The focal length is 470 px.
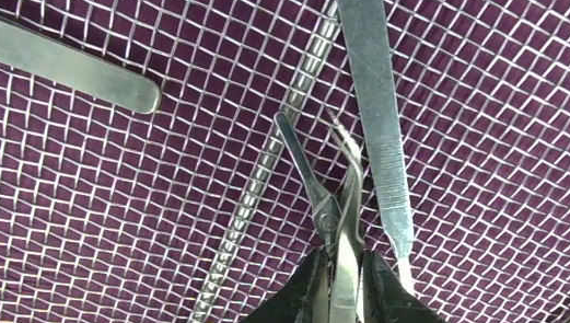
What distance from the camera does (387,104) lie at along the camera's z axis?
126 millimetres

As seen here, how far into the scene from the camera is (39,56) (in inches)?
4.95

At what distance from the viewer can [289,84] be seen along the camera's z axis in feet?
0.422

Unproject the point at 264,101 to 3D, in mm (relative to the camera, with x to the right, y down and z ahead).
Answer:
(-5, -16, 131)

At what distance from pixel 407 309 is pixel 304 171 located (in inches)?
2.24

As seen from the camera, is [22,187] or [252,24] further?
[22,187]

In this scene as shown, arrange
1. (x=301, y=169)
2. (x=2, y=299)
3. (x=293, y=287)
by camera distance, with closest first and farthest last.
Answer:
1. (x=293, y=287)
2. (x=301, y=169)
3. (x=2, y=299)

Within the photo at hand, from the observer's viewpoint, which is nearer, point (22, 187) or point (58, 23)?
point (58, 23)

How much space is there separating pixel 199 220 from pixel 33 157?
50mm

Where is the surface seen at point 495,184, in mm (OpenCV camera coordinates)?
(64, 7, 138)

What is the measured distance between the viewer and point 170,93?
13.3 cm

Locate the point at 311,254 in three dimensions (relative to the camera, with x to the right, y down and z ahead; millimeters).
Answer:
(8, 29, 146)

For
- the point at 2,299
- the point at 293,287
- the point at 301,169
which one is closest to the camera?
the point at 293,287

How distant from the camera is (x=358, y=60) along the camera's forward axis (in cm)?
12.1

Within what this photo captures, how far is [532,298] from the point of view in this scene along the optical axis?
0.517ft

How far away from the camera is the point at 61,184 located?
14.9cm

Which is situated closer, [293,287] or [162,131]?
[293,287]

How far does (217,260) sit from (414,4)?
0.325 ft

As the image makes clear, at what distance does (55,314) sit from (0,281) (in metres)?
0.021

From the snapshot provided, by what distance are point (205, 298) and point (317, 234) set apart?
0.048 metres

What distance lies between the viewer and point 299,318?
10.1 centimetres

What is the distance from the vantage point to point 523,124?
12.8 centimetres
